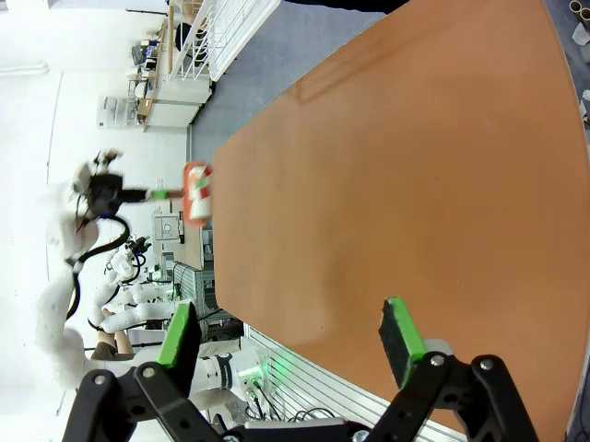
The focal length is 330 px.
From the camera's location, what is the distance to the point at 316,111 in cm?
62.7

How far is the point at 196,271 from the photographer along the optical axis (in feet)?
7.398

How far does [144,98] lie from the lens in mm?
3520

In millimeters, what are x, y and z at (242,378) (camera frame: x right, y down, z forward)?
(-172, 495, 1005)

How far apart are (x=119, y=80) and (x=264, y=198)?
4.126 meters

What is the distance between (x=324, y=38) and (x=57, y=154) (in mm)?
3456

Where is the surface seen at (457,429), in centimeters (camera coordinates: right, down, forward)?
(20.6, 25.7, 33.3)

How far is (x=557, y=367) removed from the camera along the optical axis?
23.8 cm

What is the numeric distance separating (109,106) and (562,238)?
4.618 metres

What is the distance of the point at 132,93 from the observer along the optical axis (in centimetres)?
376.7

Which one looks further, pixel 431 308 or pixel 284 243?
pixel 284 243

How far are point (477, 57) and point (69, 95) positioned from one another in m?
4.649

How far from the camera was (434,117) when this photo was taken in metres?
0.386

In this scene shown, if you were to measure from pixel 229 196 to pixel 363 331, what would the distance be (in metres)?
0.718

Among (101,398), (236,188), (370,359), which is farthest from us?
(236,188)

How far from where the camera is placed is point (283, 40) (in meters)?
2.435

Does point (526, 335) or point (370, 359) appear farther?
point (370, 359)

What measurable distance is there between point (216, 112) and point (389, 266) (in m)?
3.912

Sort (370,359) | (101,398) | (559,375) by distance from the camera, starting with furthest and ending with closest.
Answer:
(370,359), (559,375), (101,398)

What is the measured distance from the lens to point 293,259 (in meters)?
0.707

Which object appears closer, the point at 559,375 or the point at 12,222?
the point at 559,375

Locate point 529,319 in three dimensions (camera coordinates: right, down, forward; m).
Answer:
(0.241, 0.094, 0.275)

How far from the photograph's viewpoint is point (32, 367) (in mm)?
3015
